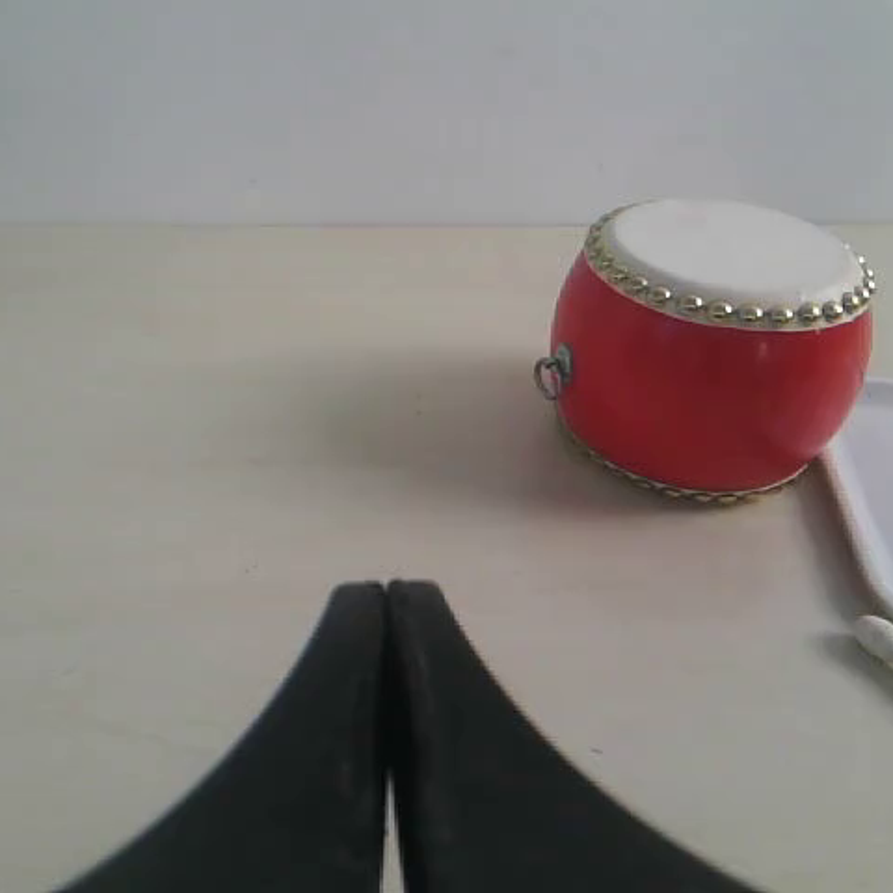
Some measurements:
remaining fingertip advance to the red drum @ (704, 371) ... 25.6 cm
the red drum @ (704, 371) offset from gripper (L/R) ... right: 13.2 cm
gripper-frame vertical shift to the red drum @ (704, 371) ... down: 4.7 cm
